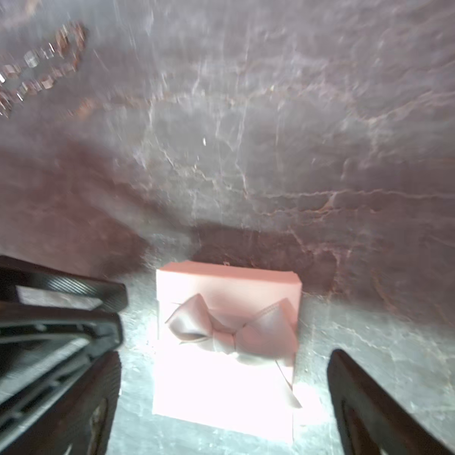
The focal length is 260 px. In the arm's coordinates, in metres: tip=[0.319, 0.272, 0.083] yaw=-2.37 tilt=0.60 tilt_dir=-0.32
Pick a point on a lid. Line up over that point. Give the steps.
Lid: pixel (227, 386)
Going straight down, the gripper lands at: (239, 340)
Error right in the image ≈ -0.007 m
Error up in the image ≈ -0.023 m
Image right, in the arm's axes = (cos(yaw), sin(yaw)) = (cos(-2.37), sin(-2.37)) = (-0.717, -0.697)
Image up, in the arm's axes = (-sin(yaw), cos(yaw)) = (0.697, -0.717)
Move = error right × image right + error up × image up = -0.007 × (-0.717, -0.697) + (-0.023) × (0.697, -0.717) = (-0.011, 0.021) m
New position = tip + move = (0.319, 0.272) + (-0.011, 0.021) = (0.308, 0.293) m
Distance to move = √((-0.011)² + 0.021²) = 0.024 m
Lined up to begin with (within 0.02 m)? 0.024 ≥ 0.02, so no
